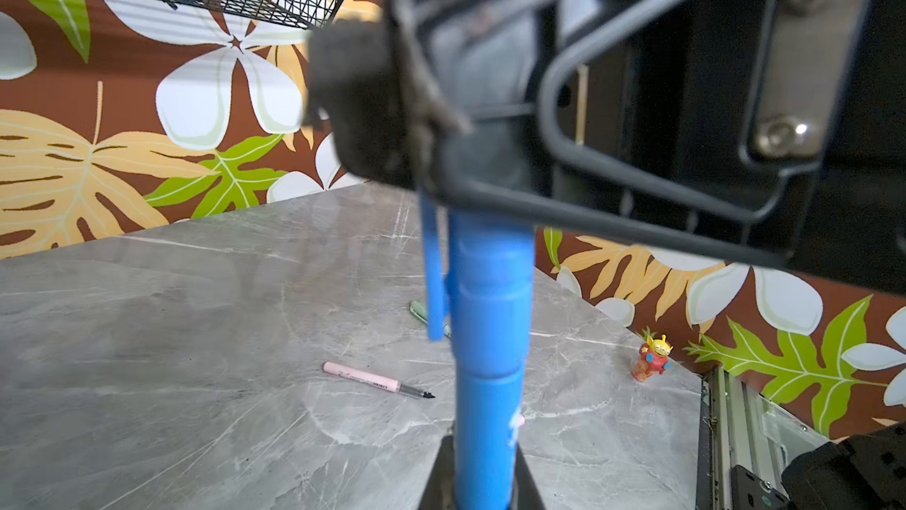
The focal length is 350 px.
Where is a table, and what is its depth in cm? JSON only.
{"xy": [141, 384], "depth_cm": 31.1}
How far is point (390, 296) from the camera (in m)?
0.497
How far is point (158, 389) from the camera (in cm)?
31.3
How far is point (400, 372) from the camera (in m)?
0.408
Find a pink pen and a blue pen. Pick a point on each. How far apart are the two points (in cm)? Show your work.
Pink pen: pixel (377, 379), depth ≈ 38.2 cm
Blue pen: pixel (488, 438), depth ≈ 6.4 cm
Difference in the image plane ≈ 14.4 cm
Depth difference = 38.2 − 6.4 = 31.8 cm
Straight-line distance = √(difference in the image plane² + depth difference²) = √(14.4² + 31.8²) = 34.9 cm
